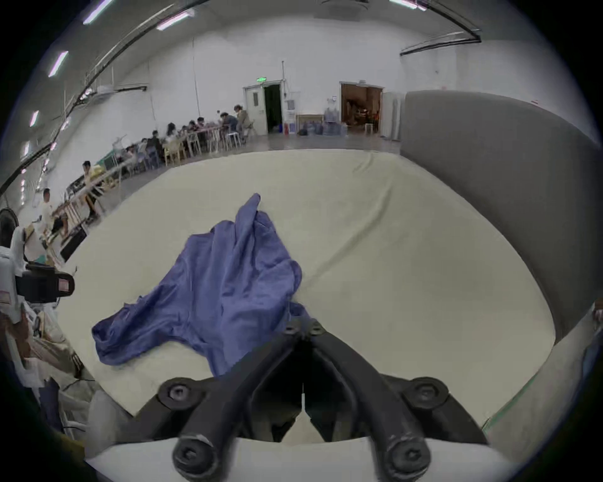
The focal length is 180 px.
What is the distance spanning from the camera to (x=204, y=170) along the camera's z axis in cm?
99.5

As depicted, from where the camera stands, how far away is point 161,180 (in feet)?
3.261

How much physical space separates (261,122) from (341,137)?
3263 mm

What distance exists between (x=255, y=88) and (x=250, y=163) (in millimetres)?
6895

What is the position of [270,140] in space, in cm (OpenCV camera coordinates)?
(-108.8, -350.8, 550.9)

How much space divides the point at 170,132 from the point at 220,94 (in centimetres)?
268.0

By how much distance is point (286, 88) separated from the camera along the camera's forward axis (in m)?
5.049

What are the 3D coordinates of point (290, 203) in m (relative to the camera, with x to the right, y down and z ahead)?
(-0.034, -0.116, 0.542)

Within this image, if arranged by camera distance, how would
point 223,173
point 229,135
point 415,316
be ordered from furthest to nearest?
point 229,135, point 223,173, point 415,316

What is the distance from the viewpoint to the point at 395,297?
0.272 metres

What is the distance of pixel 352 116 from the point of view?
19.993 ft

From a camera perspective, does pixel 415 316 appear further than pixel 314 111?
No

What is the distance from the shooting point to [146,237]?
1.481 ft

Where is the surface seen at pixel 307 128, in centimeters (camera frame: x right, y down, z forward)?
(22.6, -426.1, 589.7)

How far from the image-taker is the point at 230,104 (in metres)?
5.243

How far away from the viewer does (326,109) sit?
5530 mm

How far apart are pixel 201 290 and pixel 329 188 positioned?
0.522m

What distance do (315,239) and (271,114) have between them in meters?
7.673

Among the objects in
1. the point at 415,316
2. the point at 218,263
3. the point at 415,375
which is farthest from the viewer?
the point at 218,263

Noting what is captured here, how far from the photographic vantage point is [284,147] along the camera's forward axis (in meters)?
4.665

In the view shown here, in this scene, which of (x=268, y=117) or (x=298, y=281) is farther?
(x=268, y=117)

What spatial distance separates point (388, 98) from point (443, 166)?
657.2cm

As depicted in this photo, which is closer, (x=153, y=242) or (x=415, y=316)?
(x=415, y=316)
